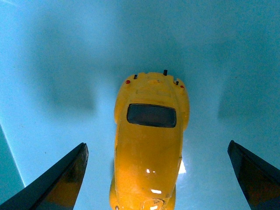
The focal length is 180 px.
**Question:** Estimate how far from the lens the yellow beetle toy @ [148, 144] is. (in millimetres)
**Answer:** 83 mm or so.

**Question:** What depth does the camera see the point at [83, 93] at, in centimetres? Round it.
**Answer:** Close to 13 cm.

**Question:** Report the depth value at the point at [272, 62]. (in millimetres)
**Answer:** Estimated at 114 mm.

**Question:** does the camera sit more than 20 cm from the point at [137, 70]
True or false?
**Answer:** false

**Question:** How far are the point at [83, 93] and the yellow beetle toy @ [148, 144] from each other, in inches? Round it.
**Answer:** It comes to 3 in.

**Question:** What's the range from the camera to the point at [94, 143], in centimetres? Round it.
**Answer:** 13 cm or so.

